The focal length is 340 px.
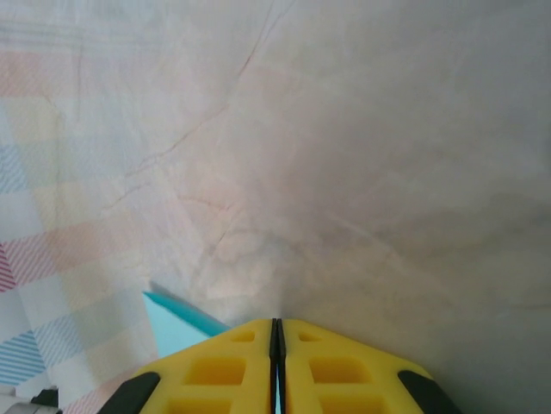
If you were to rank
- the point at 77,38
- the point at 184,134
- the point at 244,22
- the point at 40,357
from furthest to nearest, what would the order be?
1. the point at 40,357
2. the point at 77,38
3. the point at 184,134
4. the point at 244,22

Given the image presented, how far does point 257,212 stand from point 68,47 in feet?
0.42

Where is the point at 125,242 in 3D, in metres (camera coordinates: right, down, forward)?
(-0.071, 0.017, 0.163)

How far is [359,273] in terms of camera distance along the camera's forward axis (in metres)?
0.07

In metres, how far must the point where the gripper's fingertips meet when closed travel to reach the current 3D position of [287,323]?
0.01

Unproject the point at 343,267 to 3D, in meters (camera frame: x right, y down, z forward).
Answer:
(0.016, 0.013, 0.074)

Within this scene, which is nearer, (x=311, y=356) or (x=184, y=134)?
(x=311, y=356)

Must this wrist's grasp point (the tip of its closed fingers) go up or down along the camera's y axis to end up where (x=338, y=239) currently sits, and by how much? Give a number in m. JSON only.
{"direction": "up", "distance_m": 0.028}

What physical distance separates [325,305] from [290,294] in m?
0.01

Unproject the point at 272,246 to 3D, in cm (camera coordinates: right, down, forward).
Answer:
(0.0, 1.0, 8.9)

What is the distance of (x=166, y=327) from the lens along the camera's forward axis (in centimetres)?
14.3

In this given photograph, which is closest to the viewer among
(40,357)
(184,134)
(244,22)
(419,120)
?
(419,120)

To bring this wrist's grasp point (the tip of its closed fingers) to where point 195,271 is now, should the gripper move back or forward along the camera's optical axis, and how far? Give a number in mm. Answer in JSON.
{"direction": "forward", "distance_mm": 29}

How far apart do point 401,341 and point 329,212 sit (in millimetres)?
30

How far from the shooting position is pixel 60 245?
0.26 metres

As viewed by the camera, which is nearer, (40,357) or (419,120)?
(419,120)

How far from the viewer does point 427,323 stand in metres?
0.06

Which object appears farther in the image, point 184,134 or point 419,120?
point 184,134

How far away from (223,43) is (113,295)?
170 millimetres

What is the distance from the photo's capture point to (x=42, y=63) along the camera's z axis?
0.18 m

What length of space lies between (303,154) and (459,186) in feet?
0.10

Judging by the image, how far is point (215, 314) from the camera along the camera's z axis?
12.0 cm

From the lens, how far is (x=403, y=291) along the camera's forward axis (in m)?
0.07

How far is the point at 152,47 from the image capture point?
103 mm

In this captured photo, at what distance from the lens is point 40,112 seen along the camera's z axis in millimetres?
207

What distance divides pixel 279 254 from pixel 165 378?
0.129 ft

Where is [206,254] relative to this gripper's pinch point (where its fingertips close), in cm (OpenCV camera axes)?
(-2.3, -2.0, 2.0)
